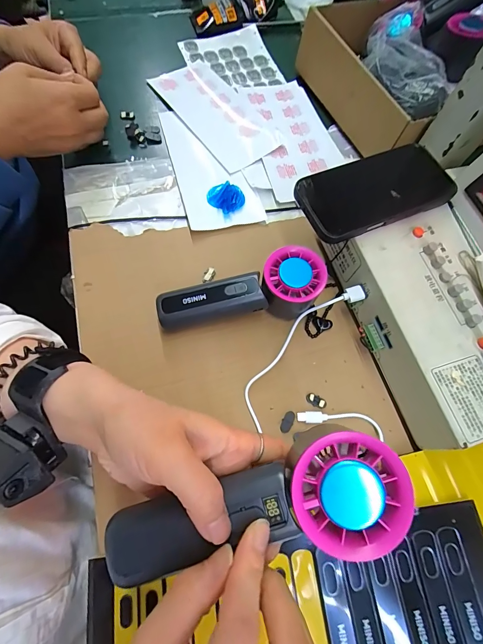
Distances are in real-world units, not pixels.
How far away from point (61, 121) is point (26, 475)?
1.087 feet

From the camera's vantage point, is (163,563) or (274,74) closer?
(163,563)

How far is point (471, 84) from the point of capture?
30.7cm

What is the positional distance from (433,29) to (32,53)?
53.9 centimetres

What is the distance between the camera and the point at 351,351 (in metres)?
0.299

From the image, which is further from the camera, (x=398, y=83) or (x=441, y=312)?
(x=398, y=83)

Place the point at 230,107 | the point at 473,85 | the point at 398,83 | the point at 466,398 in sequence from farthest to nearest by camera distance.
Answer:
the point at 230,107, the point at 398,83, the point at 473,85, the point at 466,398

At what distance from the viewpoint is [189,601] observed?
0.477 feet

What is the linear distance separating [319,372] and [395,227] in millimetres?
155

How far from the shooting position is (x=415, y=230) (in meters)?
0.312

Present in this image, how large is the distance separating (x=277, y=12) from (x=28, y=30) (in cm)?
37.9

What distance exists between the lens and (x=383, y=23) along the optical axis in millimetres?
449

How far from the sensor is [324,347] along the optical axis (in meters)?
0.299

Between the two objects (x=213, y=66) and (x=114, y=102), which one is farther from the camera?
(x=213, y=66)

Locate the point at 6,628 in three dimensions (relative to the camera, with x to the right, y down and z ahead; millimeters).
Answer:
(-130, 170, 181)

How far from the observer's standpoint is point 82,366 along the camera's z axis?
22.7 cm

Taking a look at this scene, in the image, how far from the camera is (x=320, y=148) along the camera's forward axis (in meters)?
0.431

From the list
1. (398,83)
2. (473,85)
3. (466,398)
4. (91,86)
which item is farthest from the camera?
(398,83)

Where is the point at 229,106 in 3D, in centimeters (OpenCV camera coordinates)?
(-1.6, -29.9, 45.2)

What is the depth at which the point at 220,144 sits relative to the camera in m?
0.429

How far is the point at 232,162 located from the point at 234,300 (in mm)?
196

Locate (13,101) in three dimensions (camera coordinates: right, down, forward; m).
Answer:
(-0.218, -0.211, 0.311)

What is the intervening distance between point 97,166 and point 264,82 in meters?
0.281
